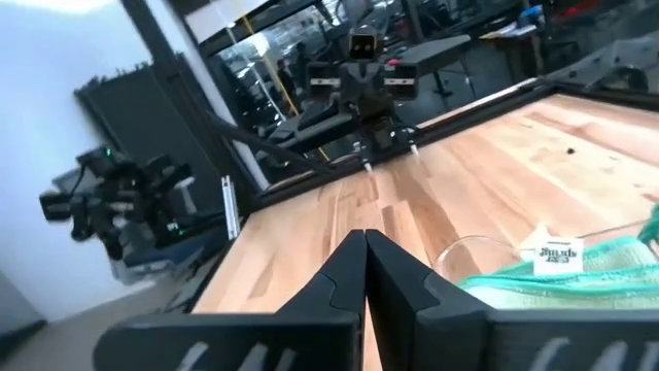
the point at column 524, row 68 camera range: 2.49 m
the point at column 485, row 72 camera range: 2.82 m
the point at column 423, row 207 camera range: 0.50 m
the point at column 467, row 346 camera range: 0.04 m
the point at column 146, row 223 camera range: 0.83 m
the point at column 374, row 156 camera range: 0.75 m
